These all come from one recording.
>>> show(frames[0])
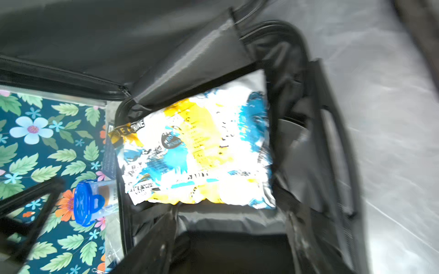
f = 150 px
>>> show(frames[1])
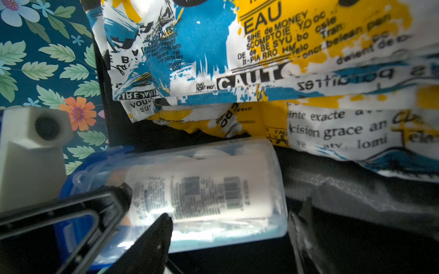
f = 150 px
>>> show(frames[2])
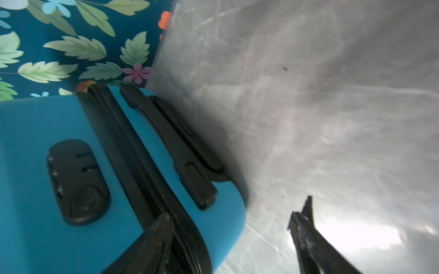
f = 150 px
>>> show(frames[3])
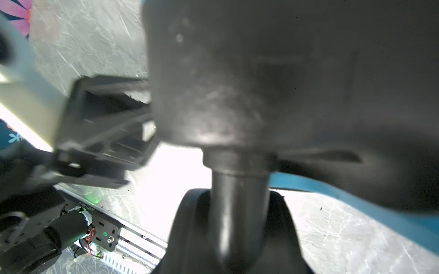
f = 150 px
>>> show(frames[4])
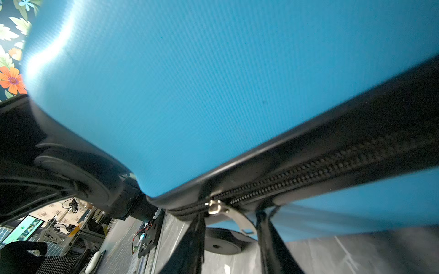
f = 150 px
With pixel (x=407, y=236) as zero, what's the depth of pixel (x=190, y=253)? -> -1.6 inches
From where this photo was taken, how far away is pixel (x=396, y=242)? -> 4.2 inches
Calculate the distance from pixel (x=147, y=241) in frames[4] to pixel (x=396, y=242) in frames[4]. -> 18.1 inches
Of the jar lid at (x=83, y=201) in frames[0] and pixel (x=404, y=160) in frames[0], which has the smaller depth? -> pixel (x=404, y=160) in frames[0]
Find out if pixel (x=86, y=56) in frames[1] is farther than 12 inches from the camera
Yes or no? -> yes
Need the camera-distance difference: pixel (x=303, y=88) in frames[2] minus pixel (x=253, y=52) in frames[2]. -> -0.9 inches
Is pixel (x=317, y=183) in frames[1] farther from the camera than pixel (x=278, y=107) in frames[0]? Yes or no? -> no
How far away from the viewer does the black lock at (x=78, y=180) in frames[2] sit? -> 5.5 inches
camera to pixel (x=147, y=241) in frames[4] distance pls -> 15.1 inches
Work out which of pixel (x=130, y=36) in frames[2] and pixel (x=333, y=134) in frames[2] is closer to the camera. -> pixel (x=333, y=134) in frames[2]
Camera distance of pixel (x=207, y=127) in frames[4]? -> 2.3 inches
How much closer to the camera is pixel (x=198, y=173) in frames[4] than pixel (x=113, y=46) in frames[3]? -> 9.6 inches
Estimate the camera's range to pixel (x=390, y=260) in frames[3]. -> 10.3 inches
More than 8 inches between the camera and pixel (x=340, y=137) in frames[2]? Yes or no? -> no
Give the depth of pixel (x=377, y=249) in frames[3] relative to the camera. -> 10.3 inches
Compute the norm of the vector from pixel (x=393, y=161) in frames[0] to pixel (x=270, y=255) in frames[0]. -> 8.1 inches
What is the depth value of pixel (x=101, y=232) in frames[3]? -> 14.3 inches
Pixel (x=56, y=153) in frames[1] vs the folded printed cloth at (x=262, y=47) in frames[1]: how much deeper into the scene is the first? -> 1.6 inches
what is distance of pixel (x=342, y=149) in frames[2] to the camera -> 5.3 inches
